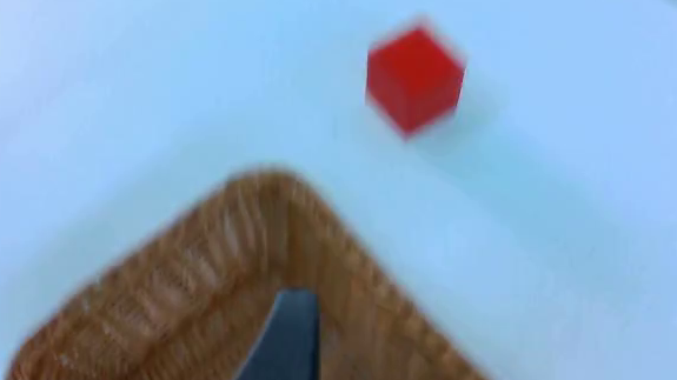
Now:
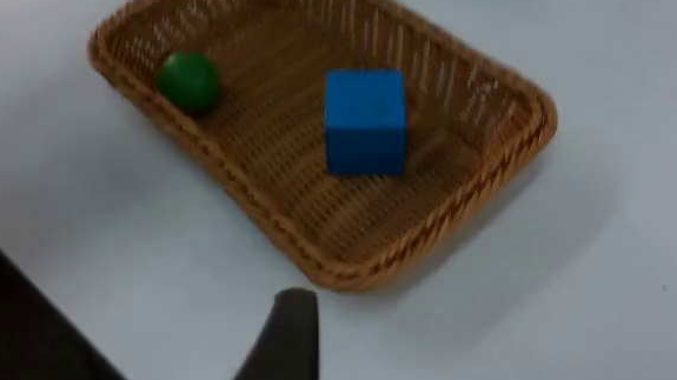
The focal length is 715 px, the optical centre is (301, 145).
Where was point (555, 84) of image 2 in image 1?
out of view
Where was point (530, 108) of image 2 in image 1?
out of view
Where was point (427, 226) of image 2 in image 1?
out of view
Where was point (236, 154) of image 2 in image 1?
out of view
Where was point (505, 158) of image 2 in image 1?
out of view
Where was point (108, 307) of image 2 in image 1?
out of view
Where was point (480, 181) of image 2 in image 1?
out of view
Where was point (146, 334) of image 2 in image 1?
out of view
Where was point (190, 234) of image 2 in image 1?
out of view
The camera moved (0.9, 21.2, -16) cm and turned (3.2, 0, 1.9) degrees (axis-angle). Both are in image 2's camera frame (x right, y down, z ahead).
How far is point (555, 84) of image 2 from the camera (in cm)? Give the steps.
Same point in image 1: out of view, so can't triangulate
Estimated depth ≈ 53.7 cm
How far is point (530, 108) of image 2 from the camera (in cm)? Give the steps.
Same point in image 1: out of view, so can't triangulate
Estimated depth ≈ 43.8 cm
